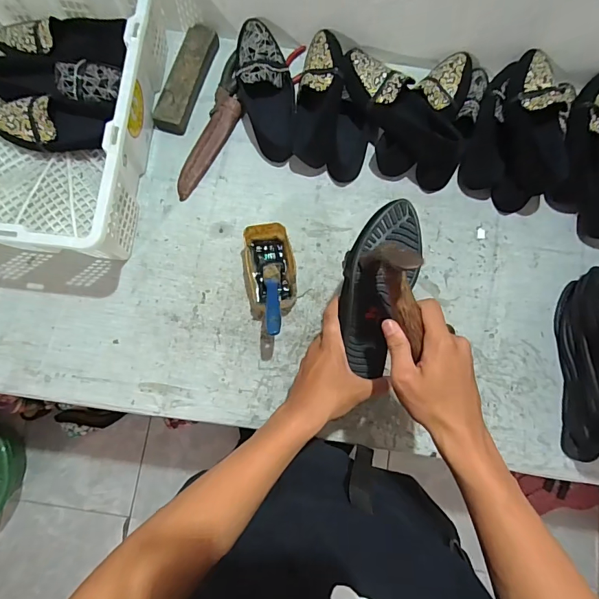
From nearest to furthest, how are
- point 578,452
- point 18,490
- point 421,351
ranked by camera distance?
point 421,351, point 578,452, point 18,490

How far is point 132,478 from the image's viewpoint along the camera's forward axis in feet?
4.250

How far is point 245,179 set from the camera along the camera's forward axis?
27.21 inches

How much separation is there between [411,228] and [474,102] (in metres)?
0.350

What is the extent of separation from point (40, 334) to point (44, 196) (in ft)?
0.755

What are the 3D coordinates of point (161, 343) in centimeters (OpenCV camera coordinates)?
(-22.0, 6.9, 63.4)

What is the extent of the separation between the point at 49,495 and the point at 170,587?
1.259 m

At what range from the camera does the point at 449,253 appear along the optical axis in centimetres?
68.2

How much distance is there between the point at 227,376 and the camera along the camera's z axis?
2.062 feet

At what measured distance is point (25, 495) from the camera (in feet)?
4.177

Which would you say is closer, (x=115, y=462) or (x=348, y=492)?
(x=348, y=492)

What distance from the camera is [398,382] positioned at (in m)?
0.378

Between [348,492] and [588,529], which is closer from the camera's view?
[348,492]

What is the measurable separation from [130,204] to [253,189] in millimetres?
201

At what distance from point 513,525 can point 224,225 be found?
1.814 feet

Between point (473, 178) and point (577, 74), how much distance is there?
24.3 cm

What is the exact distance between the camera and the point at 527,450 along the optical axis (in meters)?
0.622

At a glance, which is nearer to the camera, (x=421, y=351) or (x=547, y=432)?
(x=421, y=351)

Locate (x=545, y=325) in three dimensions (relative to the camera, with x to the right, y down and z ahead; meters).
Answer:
(0.406, 0.042, 0.658)

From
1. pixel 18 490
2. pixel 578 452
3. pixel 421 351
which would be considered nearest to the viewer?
pixel 421 351

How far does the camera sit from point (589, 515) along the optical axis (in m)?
1.301

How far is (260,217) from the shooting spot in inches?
26.83

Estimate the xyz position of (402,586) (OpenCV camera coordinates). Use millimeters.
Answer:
(74, 206, 287)
